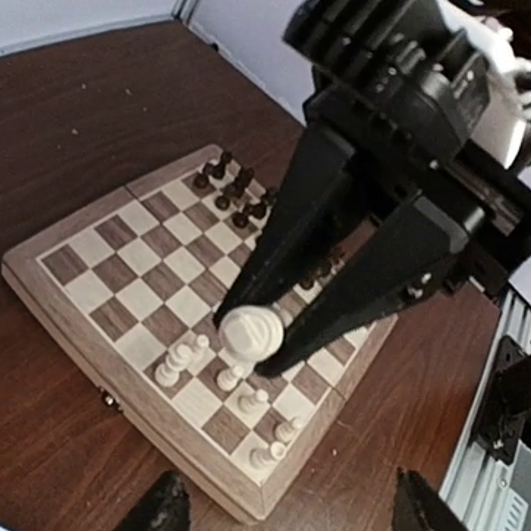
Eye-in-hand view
I need to move sideways to line up with the board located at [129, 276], and the move is 13.6 cm to the left.
The axial distance from the jaws to the board is 28.6 cm.
